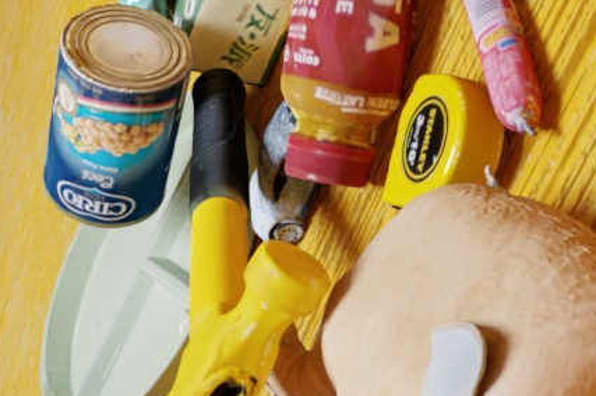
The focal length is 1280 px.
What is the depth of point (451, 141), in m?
0.504
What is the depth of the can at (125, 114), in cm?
73.4
